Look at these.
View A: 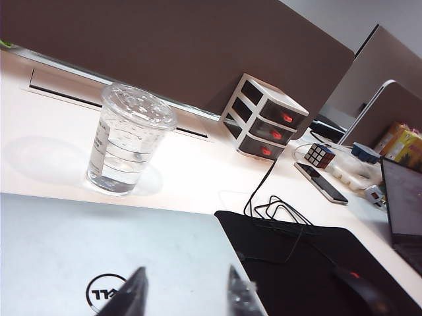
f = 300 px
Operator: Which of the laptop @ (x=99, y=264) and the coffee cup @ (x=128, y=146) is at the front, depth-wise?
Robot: The laptop.
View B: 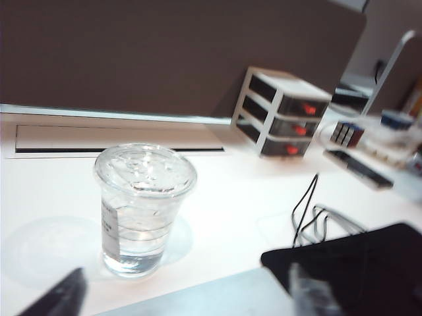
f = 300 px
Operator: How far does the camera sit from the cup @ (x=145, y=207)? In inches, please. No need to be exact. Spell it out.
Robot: Ten inches.
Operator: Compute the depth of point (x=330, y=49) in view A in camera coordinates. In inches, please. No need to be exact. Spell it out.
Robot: Thirty-three inches.
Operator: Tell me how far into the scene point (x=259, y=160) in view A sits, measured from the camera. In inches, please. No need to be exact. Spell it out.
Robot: Thirty inches.
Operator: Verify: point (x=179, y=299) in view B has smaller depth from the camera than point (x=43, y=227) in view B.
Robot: Yes.
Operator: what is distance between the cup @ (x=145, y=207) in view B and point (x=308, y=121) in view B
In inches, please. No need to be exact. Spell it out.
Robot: Nineteen inches.
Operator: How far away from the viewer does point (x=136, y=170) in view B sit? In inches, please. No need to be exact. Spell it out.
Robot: Eleven inches.
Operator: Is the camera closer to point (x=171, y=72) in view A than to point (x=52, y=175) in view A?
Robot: No.
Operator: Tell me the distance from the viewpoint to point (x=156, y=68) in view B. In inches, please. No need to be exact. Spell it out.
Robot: Twenty-four inches.
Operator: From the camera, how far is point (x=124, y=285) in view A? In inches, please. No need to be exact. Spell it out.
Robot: Ten inches.
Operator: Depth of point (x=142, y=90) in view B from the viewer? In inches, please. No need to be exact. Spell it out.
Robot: Twenty-five inches.
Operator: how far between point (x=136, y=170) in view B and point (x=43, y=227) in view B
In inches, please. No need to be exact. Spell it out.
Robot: Six inches.
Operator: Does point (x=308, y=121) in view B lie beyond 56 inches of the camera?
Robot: No.
